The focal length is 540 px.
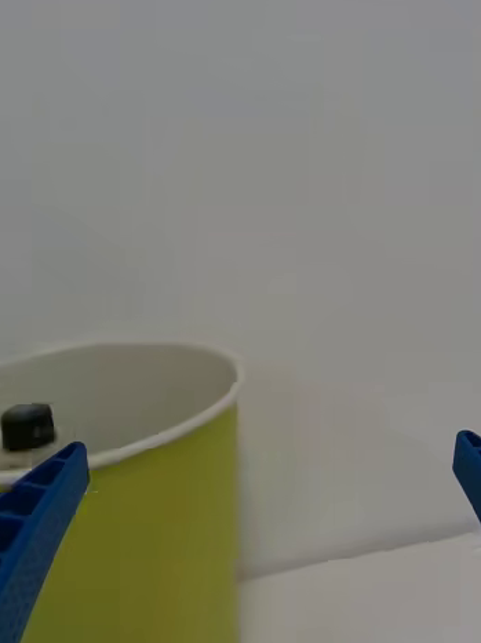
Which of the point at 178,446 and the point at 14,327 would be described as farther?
the point at 14,327

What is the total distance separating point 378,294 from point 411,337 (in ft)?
0.164

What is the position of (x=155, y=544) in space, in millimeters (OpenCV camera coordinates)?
(-42, 109, 273)

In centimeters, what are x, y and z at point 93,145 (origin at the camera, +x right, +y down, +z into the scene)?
(-9.9, -11.9, 36.5)

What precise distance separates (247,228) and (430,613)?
0.335 m

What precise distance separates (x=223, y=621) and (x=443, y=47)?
0.417 meters

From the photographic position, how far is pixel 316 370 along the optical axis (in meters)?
0.443

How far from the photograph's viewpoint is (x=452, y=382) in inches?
18.32

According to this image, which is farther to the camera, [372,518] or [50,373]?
[372,518]

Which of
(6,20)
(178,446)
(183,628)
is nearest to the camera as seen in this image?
(178,446)

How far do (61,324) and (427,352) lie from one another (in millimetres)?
294

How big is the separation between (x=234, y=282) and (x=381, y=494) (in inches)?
9.54

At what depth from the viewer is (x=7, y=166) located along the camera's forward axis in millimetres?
361

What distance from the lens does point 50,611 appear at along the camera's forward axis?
0.872 feet

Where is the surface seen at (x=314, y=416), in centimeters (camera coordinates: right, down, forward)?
(6.3, 7.9, 45.5)

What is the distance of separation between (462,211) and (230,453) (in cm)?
26.6

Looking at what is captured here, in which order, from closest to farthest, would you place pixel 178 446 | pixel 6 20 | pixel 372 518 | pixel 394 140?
1. pixel 178 446
2. pixel 6 20
3. pixel 394 140
4. pixel 372 518

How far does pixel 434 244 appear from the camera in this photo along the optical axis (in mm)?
423

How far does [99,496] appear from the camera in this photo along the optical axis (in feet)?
0.812

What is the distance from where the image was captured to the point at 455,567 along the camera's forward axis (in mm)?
472

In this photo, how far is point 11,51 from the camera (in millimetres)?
342

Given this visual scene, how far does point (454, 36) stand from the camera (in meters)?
0.375
